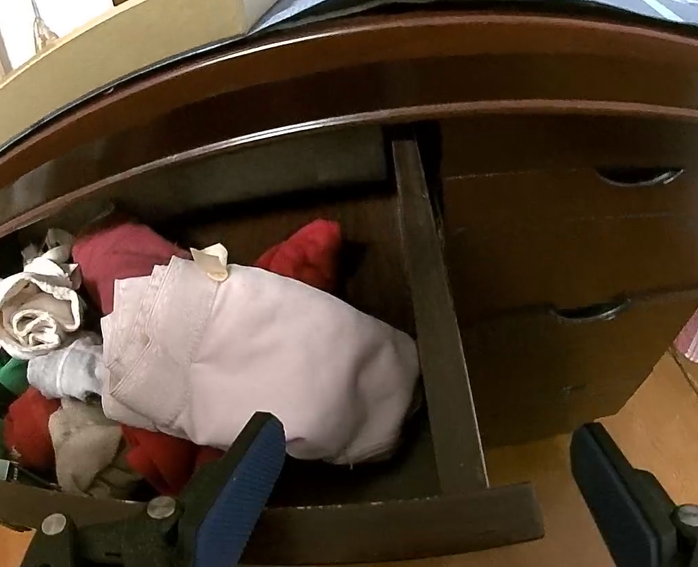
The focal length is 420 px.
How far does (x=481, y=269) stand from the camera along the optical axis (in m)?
0.328

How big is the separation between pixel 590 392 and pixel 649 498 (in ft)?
1.800

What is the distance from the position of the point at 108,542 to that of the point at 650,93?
27.0cm

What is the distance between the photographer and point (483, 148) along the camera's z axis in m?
0.237

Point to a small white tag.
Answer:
[212, 262]

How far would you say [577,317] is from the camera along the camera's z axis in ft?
1.225

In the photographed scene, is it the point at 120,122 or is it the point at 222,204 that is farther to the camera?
the point at 222,204

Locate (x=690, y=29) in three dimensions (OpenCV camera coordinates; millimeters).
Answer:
(155, -131, 125)

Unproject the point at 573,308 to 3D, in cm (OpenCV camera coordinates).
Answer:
(21.8, 2.2, 37.0)

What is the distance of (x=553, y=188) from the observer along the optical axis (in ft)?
0.852

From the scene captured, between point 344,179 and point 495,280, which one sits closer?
point 344,179

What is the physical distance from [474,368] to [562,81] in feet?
1.172

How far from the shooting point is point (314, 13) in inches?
5.74

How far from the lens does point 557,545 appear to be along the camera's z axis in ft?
1.916

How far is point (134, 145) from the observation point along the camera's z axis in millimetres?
187

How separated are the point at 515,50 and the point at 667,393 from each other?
905 mm

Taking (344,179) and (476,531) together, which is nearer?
(476,531)

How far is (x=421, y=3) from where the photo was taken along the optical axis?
0.147 meters
